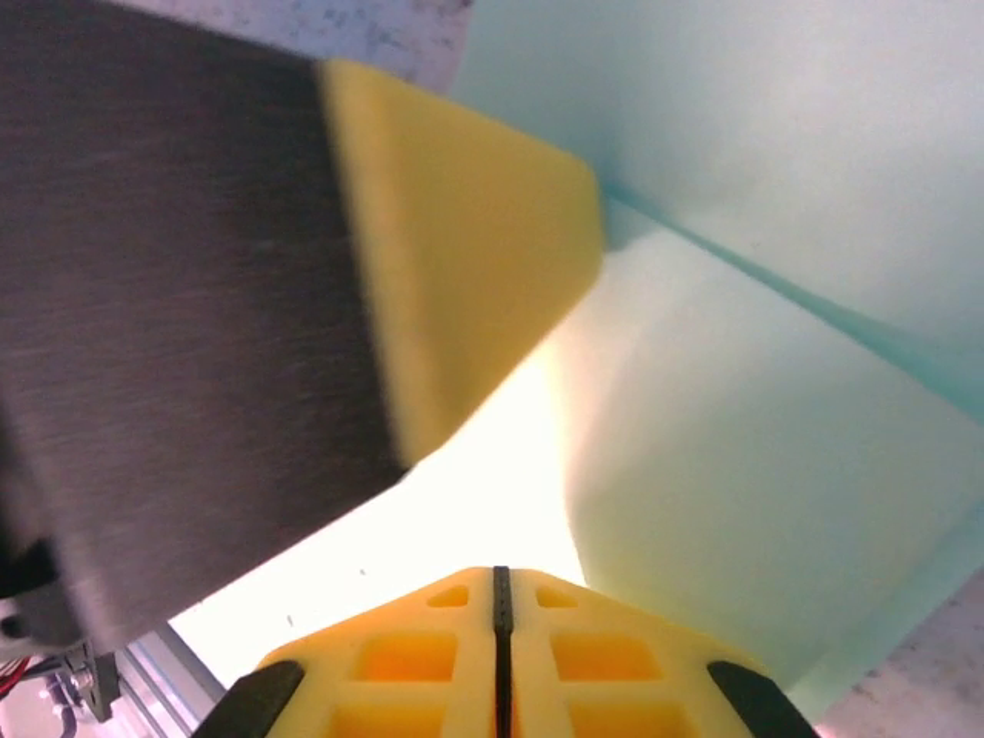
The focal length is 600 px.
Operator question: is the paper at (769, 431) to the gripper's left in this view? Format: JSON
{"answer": false}
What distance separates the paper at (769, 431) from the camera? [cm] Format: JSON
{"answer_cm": 7.9}
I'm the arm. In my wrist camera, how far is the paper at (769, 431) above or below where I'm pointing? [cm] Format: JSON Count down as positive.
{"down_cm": -3.0}
